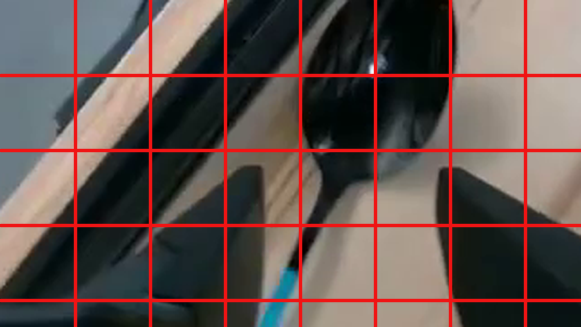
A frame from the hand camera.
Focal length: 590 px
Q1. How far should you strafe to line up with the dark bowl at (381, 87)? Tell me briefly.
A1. I'd say 0.9 centimetres right.

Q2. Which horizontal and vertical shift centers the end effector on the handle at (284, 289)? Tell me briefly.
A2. I'd say 1.9 centimetres left and 5.6 centimetres down.

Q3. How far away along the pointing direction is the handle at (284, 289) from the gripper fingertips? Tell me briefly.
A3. 4.4 centimetres forward.

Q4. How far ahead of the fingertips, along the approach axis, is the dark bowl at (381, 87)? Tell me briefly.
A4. Around 5.7 centimetres forward.

